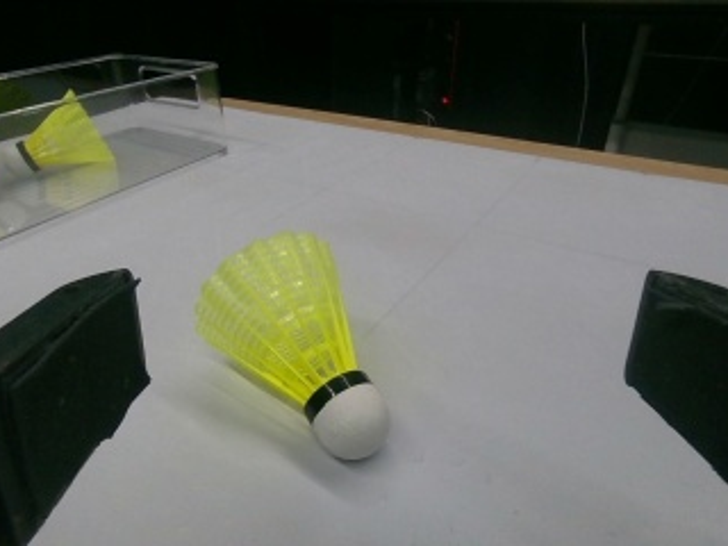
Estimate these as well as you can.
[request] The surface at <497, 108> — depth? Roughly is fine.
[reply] about 123 cm
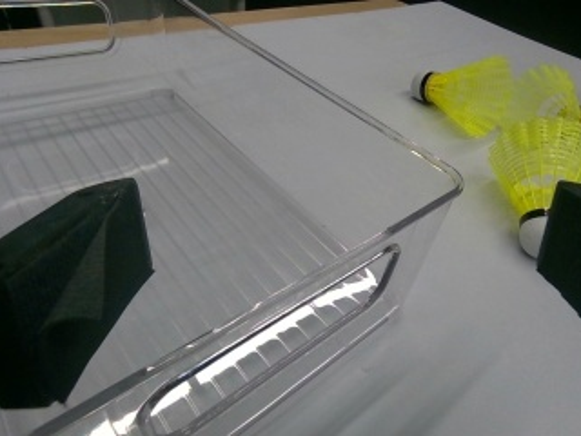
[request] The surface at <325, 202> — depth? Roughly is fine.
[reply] about 24 cm
